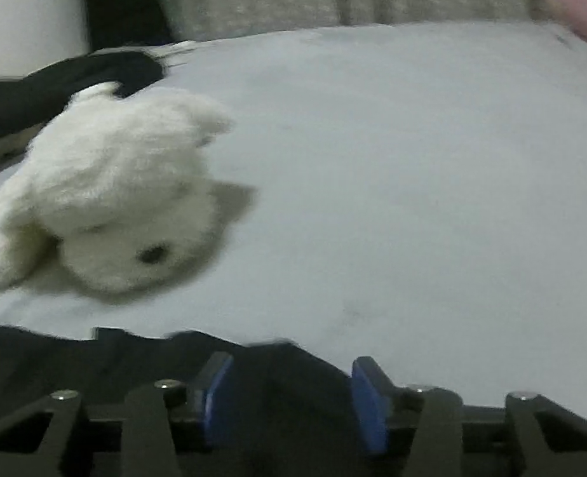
black garment (x, y):
(97,376)
distance from camera to the spot at (56,434) (millimeters):
75
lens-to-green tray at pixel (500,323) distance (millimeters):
green tray not visible
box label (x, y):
not in view
the spot at (108,305) z-depth (millimeters):
297
